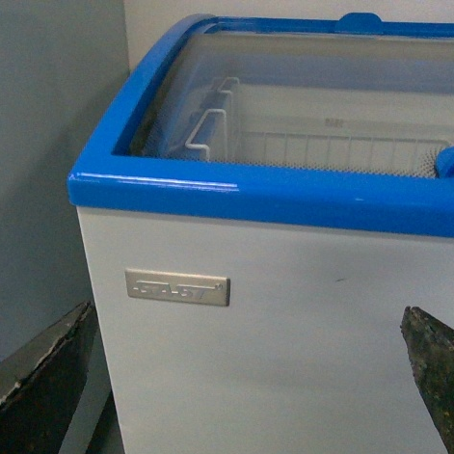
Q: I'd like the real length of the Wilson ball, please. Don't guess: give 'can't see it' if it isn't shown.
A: can't see it
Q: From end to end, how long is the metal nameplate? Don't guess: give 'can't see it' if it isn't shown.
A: 7.4 centimeters
